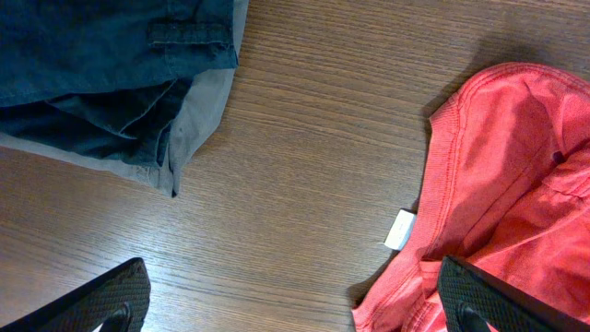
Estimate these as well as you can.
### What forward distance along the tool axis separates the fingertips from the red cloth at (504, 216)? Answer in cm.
About 11.2cm.

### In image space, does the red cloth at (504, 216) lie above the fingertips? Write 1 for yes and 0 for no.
1.

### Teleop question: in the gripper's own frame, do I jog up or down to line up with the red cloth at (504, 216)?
Down.

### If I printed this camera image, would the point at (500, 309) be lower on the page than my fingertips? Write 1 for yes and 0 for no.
1.

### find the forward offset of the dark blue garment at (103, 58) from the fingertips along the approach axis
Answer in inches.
About 4.3in.

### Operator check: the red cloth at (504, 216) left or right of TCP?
Right.

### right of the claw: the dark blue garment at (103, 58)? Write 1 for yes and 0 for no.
0

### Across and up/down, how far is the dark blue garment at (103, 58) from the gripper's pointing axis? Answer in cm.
Left: 11.0cm, then up: 5.3cm.

